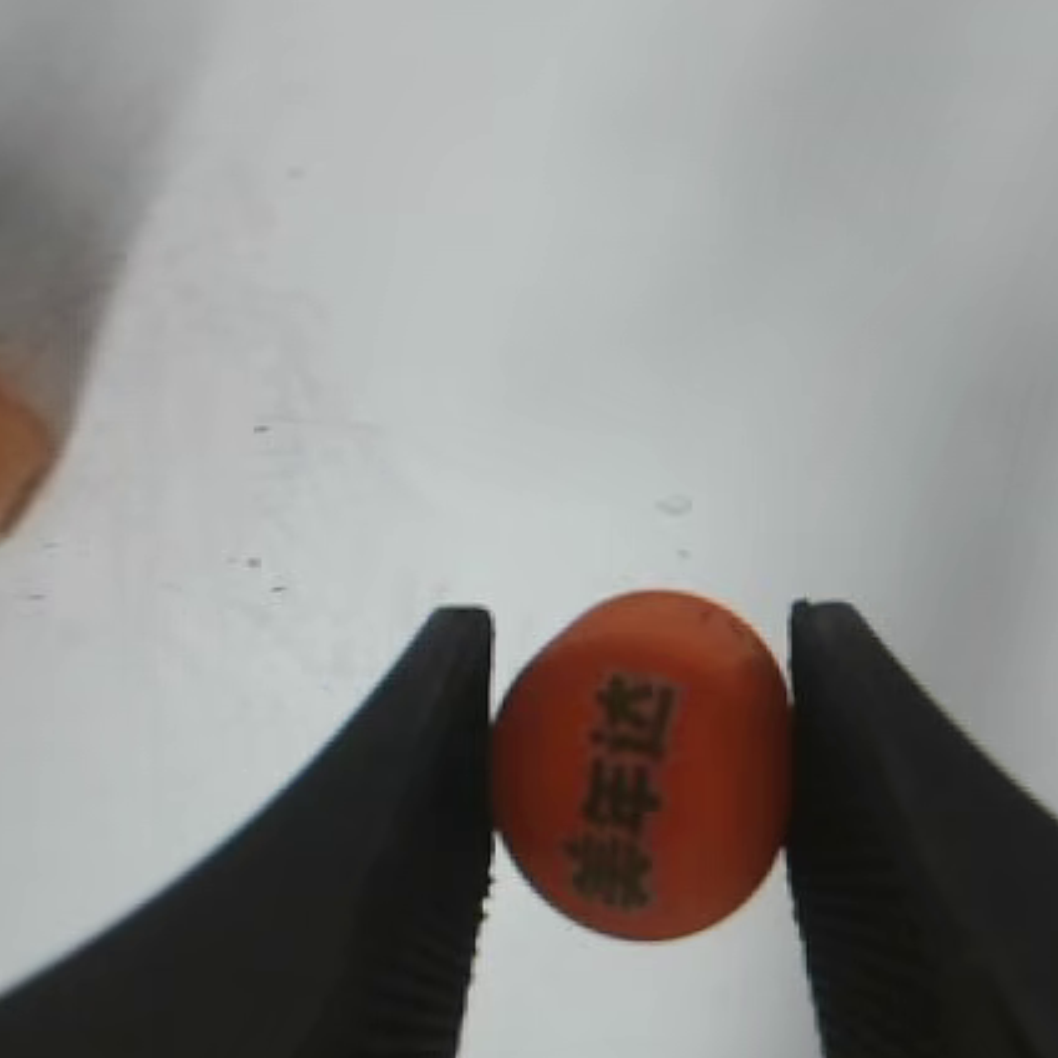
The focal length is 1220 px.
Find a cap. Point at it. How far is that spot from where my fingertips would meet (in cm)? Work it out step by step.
Where the fingertips would meet: pixel (646, 703), depth: about 12.1 cm
Cap: pixel (641, 760), depth: about 10.9 cm
Forward = object depth - fingertip depth = 10.9 - 12.1 = -1.2 cm
Right of the fingertips: about 0.0 cm
Down from the fingertips: about 0.3 cm
Total distance = sqrt(forward^2 + right^2 + down^2) = sqrt((-1.2)^2 + 0.0^2 + 0.3^2) = 1.2 cm
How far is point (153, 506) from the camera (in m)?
0.326
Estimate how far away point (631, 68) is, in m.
0.322
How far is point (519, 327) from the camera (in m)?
0.324
